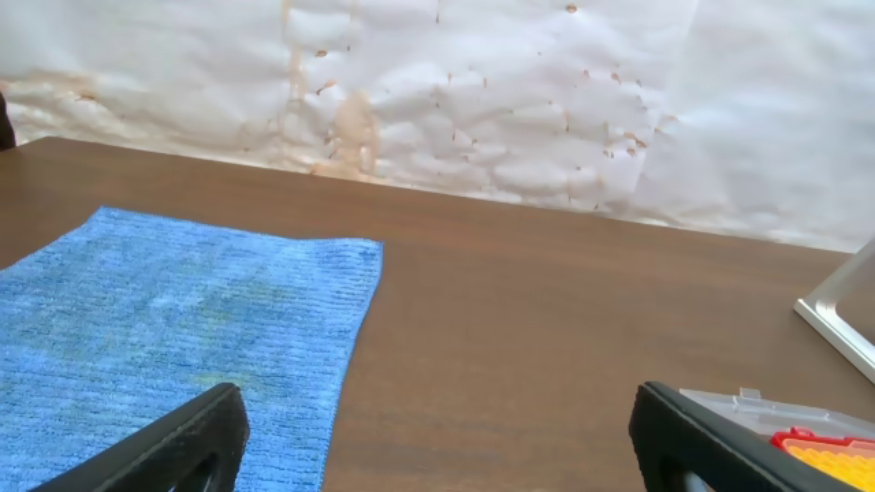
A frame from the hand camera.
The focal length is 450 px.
The cloth at (159, 306) is located 12.5 inches from the end effector's fingertips.
